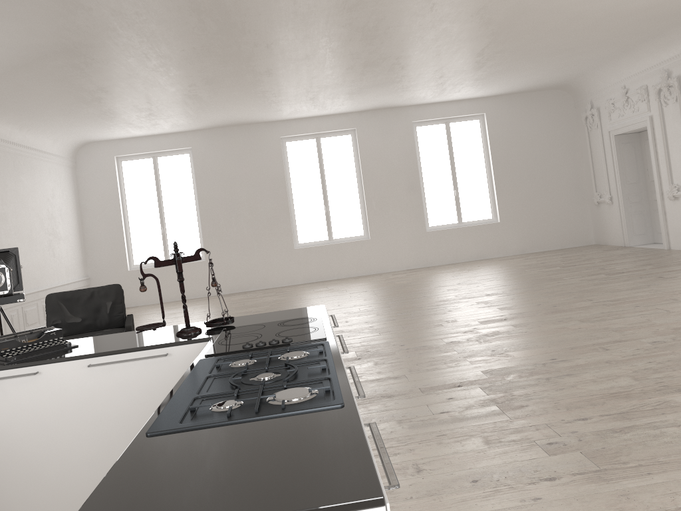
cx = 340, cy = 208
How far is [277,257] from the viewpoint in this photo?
1360 centimetres

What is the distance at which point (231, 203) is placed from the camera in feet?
44.5

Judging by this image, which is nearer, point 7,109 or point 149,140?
point 7,109

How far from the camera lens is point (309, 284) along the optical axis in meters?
13.3

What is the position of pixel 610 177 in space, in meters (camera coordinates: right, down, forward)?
(5.99, -0.69, 13.07)

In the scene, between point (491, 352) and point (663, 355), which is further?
point (491, 352)

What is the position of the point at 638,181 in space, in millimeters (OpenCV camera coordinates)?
(6431, -586, 12703)

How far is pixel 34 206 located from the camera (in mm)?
11042

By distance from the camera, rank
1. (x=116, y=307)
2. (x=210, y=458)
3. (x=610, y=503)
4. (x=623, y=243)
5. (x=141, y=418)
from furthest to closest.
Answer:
1. (x=623, y=243)
2. (x=116, y=307)
3. (x=141, y=418)
4. (x=610, y=503)
5. (x=210, y=458)

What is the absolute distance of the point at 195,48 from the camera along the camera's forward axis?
765 centimetres

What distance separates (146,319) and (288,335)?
9.01 m

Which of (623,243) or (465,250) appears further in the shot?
(465,250)

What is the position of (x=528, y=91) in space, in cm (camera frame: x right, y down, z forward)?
(447, -278, 1399)

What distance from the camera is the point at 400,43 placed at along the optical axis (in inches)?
340

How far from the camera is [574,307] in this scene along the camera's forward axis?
271 inches

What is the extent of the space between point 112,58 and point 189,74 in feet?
4.59

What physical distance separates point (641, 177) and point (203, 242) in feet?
32.3

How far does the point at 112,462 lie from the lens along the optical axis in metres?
2.82

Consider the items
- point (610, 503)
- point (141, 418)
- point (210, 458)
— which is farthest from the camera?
point (141, 418)

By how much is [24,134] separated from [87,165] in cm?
260

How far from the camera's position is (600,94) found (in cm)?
1298

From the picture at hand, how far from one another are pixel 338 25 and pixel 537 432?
5.56m

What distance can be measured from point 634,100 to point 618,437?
10232mm
